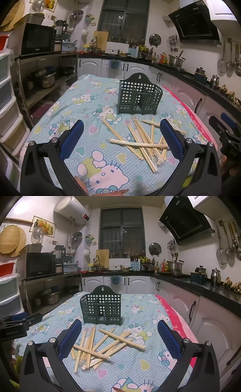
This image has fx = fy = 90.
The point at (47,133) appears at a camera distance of 20.4 cm.
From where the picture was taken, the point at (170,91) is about 75.0 cm away.
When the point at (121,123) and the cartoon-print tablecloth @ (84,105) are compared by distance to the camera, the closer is the point at (121,123).
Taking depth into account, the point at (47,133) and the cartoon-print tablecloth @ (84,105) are 20.8 cm apart.
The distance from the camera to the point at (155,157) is 19.4 cm.
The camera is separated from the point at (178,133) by 7.4 cm.
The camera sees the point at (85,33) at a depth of 147.0 cm.
